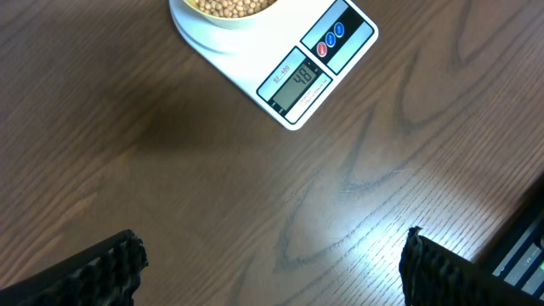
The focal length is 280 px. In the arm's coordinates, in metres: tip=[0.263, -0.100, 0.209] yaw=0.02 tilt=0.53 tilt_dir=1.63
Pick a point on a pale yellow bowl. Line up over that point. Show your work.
Pale yellow bowl: at (242, 22)
Going straight down, the gripper lands at: (277, 197)
Gap right in the image ≈ -0.032 m
Gap up in the image ≈ 0.165 m
Image right, in the arm's axes = (cos(yaw), sin(yaw)) = (cos(0.02), sin(0.02)) = (1.000, 0.020)
Image up, in the arm's axes = (-sin(yaw), cos(yaw)) = (-0.020, 1.000)
Move = gap right × image right + gap up × image up = -0.032 × (1.000, 0.020) + 0.165 × (-0.020, 1.000) = (-0.035, 0.164) m
Target = tip + move = (0.263, -0.100) + (-0.035, 0.164) = (0.228, 0.064) m
Distance to move = √((-0.035)² + 0.164²) = 0.168 m
Already lined up (within 0.02 m)? 0.168 ≥ 0.02, so no
